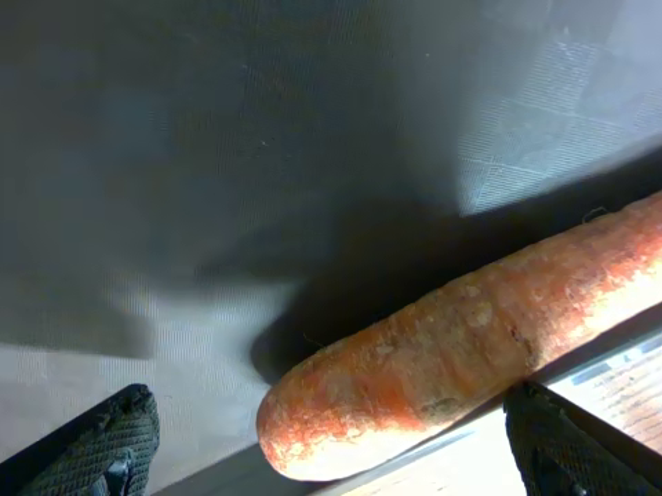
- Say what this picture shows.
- A long, rounded orange object that looks like a carrot or a sausage lies on a dark grey surface, with black gripper fingers at the bottom corners.
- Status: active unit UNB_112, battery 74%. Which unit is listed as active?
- UNB_112
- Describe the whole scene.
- A thick orange object with a rounded end, like a carrot or a sausage, runs from the lower middle to the right edge and casts a dark shadow on a smooth grey surface. Two black gripper fingers reach in from the bottom corners. A paler, brighter area with a wood-like look shows at the bottom right.
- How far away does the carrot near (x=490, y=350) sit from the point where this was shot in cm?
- 8.5 centimetres
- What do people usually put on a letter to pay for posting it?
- A postage stamp
